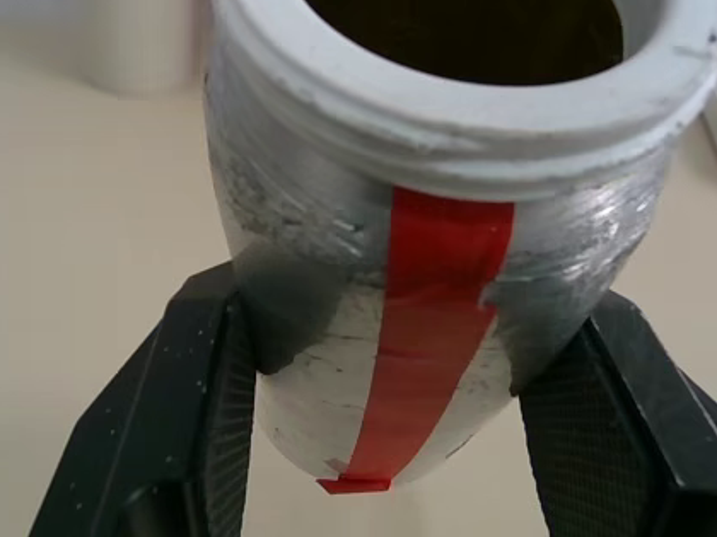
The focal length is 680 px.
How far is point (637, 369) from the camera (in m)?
0.066
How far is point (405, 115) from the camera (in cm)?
5.0
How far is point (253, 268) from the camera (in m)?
0.069
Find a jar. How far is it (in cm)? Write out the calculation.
Pixel: (429, 224)
Edge pixels: (210, 159), (668, 159)
Size in pixels = 668 - 210 = 458 px
Physical size ≈ 4.0 cm
Depth = focal length * physical size / size in pixels = 680 * 4.0 / 458 = 5.9 cm
